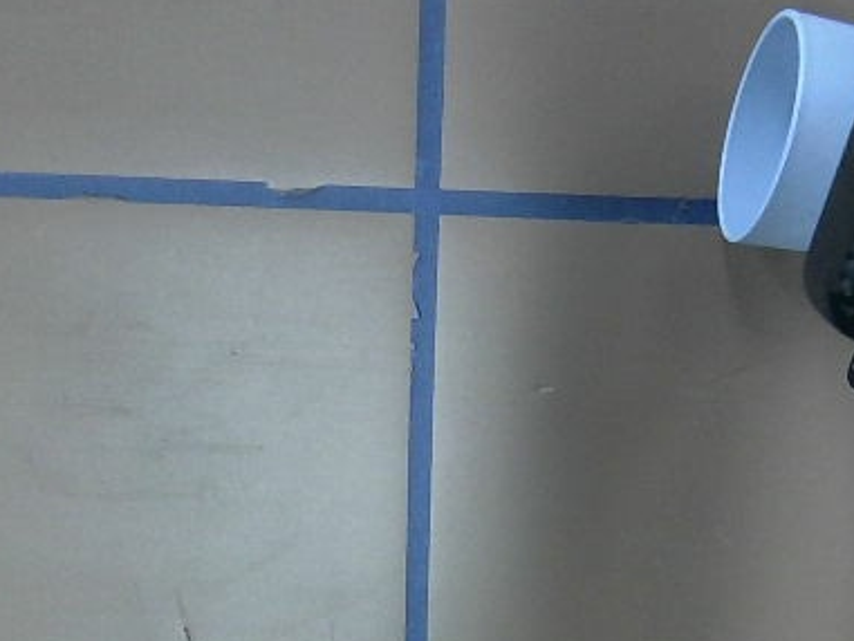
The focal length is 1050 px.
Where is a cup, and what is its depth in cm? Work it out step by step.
Position in the image: (808, 70)
Endpoints: (750, 244), (825, 18)
Size in pixels = √((825 − 750)² + (244 − 18)²) = 238 px
Actual size ≈ 7.4 cm
Distance from the camera = focal length × actual size ÷ size in pixels = 1050 × 7.4 ÷ 238 = 32.6 cm
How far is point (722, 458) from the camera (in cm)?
43.5
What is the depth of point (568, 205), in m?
0.41
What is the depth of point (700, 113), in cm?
40.0
